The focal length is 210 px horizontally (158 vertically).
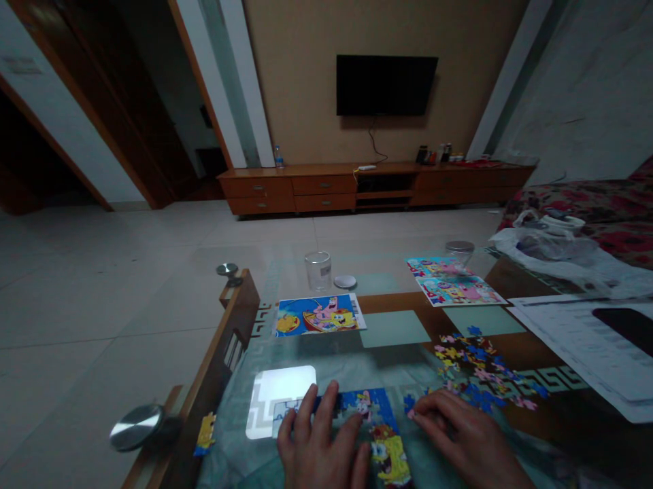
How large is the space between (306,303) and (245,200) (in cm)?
141.4

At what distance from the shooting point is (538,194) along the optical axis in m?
0.888

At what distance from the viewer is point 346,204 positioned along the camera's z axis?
5.507 ft

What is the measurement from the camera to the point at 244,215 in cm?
173.0

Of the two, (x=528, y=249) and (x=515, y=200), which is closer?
(x=528, y=249)

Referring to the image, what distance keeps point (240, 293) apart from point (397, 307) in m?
0.586

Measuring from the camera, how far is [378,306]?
0.856m

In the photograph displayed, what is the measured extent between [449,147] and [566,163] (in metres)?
0.808

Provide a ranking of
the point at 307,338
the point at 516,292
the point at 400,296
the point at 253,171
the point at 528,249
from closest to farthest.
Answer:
the point at 307,338 → the point at 528,249 → the point at 516,292 → the point at 400,296 → the point at 253,171

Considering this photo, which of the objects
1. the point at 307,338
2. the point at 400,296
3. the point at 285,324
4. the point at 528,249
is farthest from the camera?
the point at 400,296

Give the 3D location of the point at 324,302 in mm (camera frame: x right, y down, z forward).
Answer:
(-3, 163, 449)

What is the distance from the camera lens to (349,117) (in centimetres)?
157.9

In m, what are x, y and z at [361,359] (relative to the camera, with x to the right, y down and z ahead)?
(0.071, 0.310, 0.436)

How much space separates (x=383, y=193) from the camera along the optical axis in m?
1.640

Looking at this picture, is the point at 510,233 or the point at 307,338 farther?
the point at 510,233

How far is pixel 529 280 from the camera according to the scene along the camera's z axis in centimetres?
55.4

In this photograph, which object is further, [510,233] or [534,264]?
[510,233]

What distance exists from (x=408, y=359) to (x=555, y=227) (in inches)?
21.06

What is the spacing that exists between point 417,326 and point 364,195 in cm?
145.3

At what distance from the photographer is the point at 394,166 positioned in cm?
165.6

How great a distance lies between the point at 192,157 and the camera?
257.2cm

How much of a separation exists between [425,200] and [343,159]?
0.827 meters

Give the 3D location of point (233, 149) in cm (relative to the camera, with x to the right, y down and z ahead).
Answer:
(-71.9, -98.1, 165.0)
